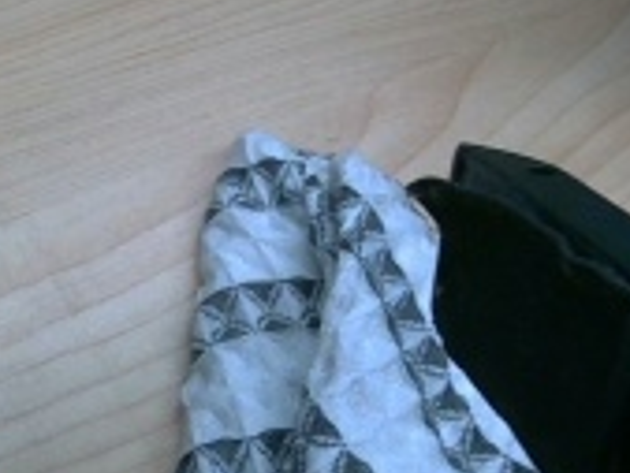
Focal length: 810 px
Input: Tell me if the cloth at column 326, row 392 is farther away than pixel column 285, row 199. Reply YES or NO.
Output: NO
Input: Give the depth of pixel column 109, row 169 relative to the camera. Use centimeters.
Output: approximately 20.9 centimeters
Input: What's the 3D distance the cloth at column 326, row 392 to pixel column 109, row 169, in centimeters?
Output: approximately 8.7 centimeters
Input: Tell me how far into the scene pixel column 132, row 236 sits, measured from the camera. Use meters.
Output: approximately 0.198 meters
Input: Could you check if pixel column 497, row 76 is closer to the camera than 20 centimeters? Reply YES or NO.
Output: NO
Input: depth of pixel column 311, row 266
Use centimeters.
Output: approximately 19.4 centimeters
